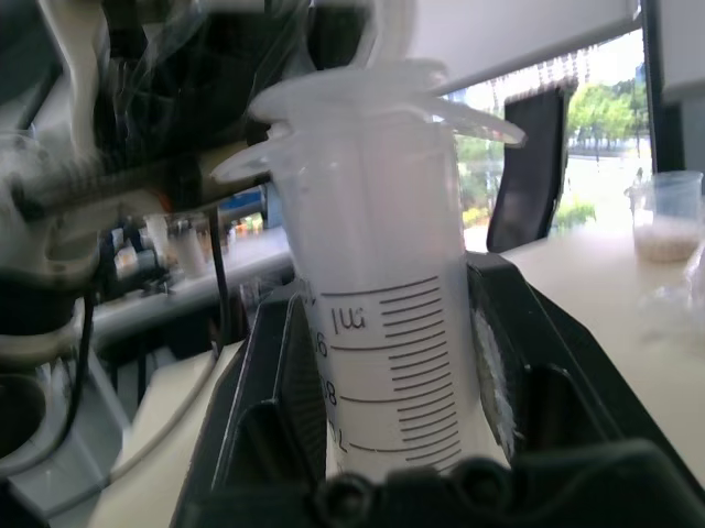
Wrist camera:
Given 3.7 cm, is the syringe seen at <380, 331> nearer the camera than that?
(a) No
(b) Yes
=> a
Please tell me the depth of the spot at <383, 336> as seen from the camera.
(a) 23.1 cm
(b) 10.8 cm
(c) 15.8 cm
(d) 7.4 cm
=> d
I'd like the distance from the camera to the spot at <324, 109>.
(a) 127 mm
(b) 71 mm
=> b
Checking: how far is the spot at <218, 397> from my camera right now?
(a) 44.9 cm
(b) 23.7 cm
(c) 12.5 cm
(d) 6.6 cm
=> d
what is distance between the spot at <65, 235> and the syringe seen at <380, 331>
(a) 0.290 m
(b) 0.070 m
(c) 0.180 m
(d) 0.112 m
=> c
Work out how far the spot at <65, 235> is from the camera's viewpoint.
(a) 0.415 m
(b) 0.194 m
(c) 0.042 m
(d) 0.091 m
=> b
